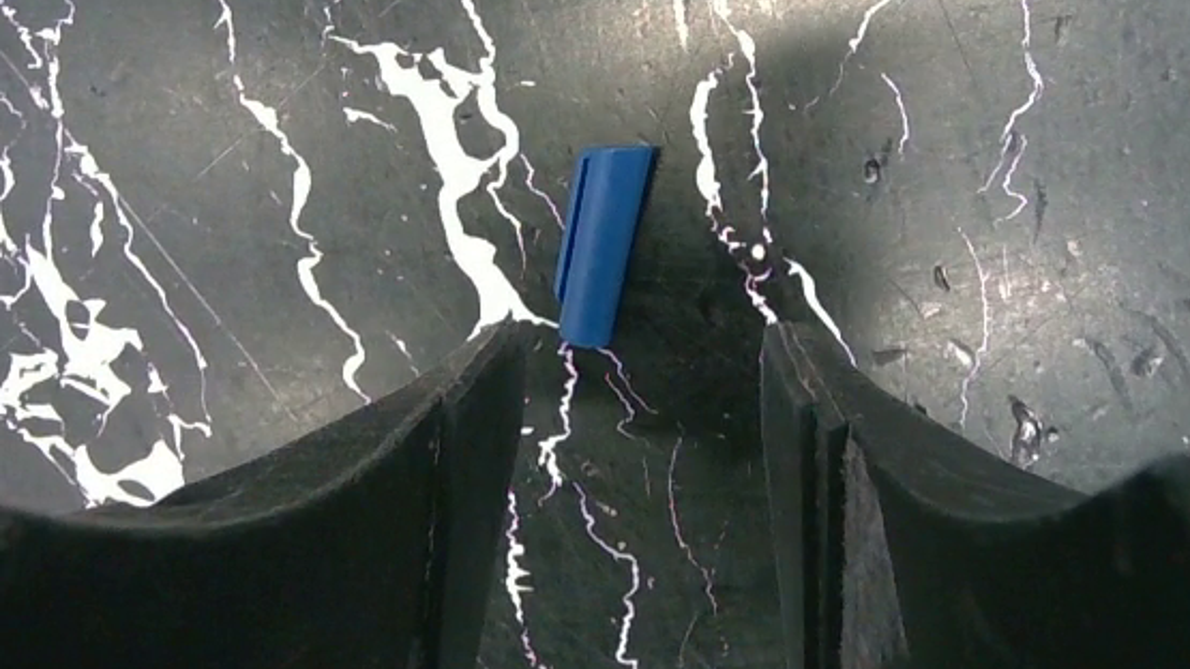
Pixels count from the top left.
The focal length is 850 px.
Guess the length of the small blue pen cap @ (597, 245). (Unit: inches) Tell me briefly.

Best guess, 1.6 in.

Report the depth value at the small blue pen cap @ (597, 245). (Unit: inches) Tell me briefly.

Around 6.5 in.

